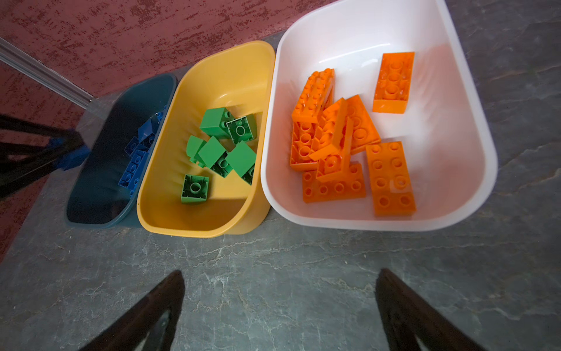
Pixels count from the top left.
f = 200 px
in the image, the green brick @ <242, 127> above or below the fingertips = above
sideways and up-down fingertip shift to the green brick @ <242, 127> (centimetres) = 4.4 left, 1.4 up
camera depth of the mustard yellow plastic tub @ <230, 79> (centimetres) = 32.4
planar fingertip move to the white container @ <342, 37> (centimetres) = 8.8 right, 11.7 up
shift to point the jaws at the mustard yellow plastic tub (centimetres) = 7.2 left, 6.6 up
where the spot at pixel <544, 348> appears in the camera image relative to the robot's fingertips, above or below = below
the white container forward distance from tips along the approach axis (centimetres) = 24.0
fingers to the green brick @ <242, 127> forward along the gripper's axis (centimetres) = 20.6
